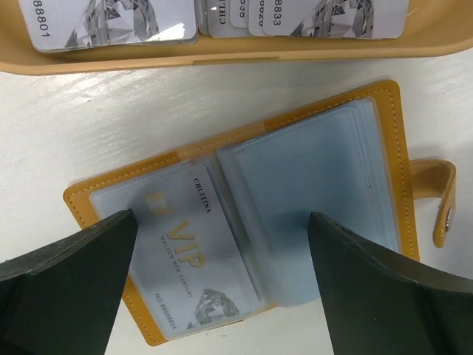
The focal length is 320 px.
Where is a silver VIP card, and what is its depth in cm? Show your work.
Position in the image: (70, 25)
Opposite edges: (26, 26), (196, 26)
Size in the image = 196 - 26 = 170 px
True size ~ 5.5 cm
Distance = focal length * true size / size in the image = 320 * 5.5 / 170 = 10.4 cm
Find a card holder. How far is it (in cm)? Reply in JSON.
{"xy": [240, 160], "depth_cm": 14.1}
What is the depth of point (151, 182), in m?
0.144
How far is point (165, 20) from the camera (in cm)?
10.3
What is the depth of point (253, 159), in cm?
14.0
